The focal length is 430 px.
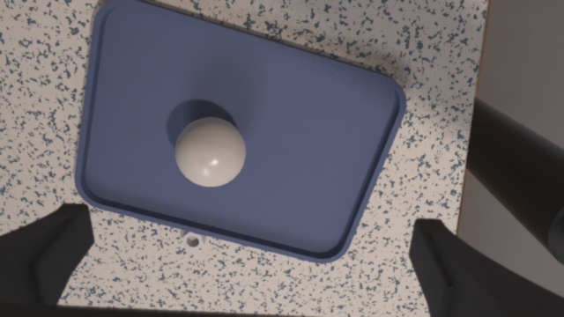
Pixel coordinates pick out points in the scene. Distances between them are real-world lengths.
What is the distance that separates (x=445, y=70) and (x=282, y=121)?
142mm

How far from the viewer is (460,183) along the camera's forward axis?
39.5 centimetres

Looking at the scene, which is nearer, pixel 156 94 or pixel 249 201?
pixel 156 94

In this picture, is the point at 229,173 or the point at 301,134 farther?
the point at 301,134

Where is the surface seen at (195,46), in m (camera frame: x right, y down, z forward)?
(-0.070, -0.091, 0.346)

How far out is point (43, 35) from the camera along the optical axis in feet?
1.138

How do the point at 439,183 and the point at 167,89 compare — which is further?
the point at 439,183

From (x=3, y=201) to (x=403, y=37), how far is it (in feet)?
1.278

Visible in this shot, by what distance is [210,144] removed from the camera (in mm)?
323

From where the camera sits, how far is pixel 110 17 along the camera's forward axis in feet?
1.110

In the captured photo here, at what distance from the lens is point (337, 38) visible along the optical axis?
0.347 metres

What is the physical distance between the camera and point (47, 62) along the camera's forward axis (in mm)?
355

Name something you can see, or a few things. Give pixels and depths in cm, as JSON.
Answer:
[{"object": "ball", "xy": [210, 151], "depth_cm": 32.2}, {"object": "tray", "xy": [279, 112], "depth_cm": 36.7}, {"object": "nut", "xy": [191, 243], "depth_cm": 41.5}]

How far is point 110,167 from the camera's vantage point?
1.270ft

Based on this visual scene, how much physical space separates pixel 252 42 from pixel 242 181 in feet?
0.413

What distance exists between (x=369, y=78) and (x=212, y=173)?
0.150 metres

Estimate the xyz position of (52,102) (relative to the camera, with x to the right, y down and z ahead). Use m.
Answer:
(-0.196, -0.048, 0.368)

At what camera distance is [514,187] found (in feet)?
1.493
